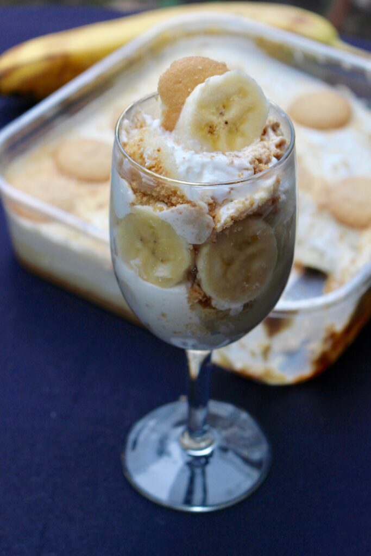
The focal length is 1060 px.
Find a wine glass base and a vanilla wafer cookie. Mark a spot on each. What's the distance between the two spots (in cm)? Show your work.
Wine glass base: pixel (200, 471), depth ≈ 46.8 cm
Vanilla wafer cookie: pixel (183, 84), depth ≈ 37.1 cm
Difference across the image ≈ 15.3 cm
Depth difference = 46.8 − 37.1 = 9.7 cm
Straight-line distance = √(difference across the image² + depth difference²) = √(15.3² + 9.7²) = 18.1 cm
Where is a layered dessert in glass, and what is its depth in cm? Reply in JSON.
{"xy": [200, 263], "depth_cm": 36.1}
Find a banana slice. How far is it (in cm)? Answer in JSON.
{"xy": [237, 263], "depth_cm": 36.7}
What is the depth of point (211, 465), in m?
0.47
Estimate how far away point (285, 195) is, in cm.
37.3
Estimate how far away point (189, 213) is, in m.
0.35
